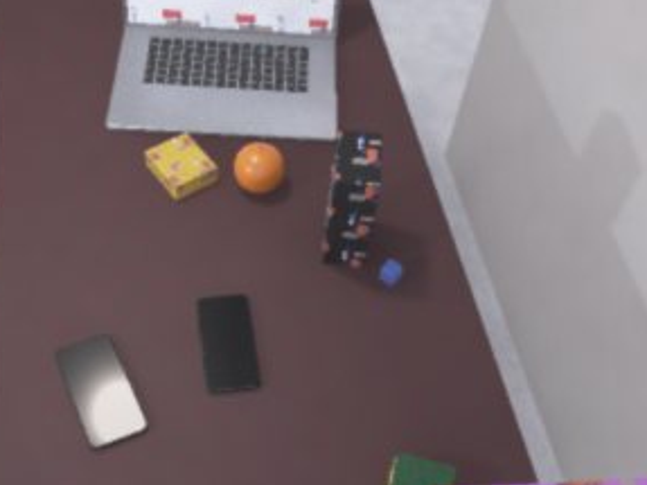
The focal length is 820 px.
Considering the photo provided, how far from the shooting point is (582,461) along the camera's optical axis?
63.15 inches

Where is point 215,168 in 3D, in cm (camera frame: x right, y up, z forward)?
(-16.0, 10.6, 122.0)

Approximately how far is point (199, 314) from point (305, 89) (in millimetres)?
464

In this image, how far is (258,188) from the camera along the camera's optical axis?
120.1cm

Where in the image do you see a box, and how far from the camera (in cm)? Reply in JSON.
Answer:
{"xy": [181, 165], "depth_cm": 121.7}

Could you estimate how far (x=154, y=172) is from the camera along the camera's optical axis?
48.66 inches

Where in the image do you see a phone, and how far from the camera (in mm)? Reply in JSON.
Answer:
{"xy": [100, 391], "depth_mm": 994}

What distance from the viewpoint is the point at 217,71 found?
4.515ft

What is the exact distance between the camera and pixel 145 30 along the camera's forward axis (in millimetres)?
1424

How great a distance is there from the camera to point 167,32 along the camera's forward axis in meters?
1.426

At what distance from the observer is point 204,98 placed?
1.335m

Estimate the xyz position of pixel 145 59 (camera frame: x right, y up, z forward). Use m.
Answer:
(-0.292, 0.293, 1.379)

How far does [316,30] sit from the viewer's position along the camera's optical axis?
144.0cm

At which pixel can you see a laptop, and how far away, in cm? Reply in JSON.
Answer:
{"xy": [228, 14], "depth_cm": 141.8}
